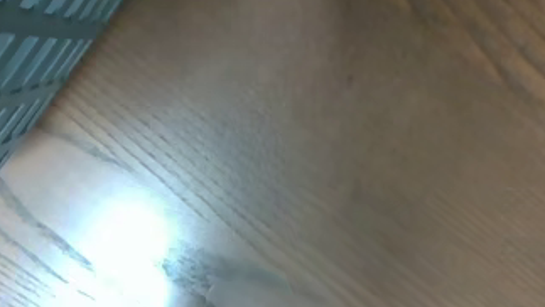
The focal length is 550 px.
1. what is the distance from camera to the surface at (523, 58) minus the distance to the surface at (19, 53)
The surface at (523, 58) is 13.8 cm farther back.
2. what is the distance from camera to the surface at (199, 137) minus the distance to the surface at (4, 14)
The surface at (199, 137) is 17.9 cm farther back.
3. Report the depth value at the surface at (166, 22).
It's about 34.0 cm away.
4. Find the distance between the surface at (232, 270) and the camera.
Approximately 36.0 cm.
